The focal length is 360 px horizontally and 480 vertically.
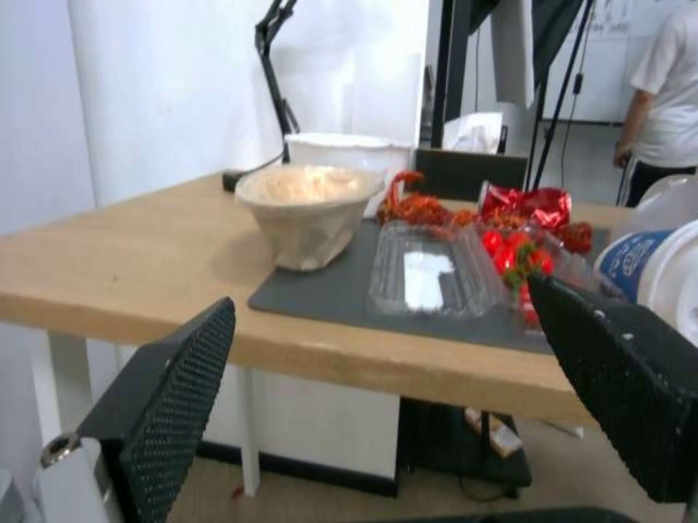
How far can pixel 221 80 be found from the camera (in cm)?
86.7

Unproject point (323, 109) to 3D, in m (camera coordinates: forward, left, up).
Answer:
(0.839, 0.057, 0.282)

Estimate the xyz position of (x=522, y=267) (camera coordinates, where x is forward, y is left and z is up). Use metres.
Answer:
(0.351, -0.174, 0.001)

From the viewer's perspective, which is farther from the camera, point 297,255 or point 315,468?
point 315,468

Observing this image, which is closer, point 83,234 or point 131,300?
point 131,300

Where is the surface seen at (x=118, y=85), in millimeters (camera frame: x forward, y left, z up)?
(914, 593, 357)

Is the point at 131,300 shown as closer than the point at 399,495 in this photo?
Yes

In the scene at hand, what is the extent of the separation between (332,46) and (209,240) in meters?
0.519

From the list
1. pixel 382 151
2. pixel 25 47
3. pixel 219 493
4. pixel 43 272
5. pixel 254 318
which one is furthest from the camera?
pixel 219 493

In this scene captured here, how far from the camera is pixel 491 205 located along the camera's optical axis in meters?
0.554

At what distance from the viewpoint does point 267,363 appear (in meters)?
0.276

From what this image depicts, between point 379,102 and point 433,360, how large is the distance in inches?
24.94

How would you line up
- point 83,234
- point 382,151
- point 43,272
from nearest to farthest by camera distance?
1. point 43,272
2. point 83,234
3. point 382,151

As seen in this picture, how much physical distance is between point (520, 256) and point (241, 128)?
0.735m

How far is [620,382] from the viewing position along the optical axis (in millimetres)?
84

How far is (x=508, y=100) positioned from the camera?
4.097 feet

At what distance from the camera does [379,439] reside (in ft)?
3.438

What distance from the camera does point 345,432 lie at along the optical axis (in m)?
1.060

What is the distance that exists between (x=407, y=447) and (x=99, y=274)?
1.004 metres

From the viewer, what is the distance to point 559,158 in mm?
2551

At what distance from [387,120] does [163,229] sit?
1.707ft

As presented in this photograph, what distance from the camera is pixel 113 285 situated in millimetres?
329

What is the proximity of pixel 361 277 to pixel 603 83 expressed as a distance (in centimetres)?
258.4
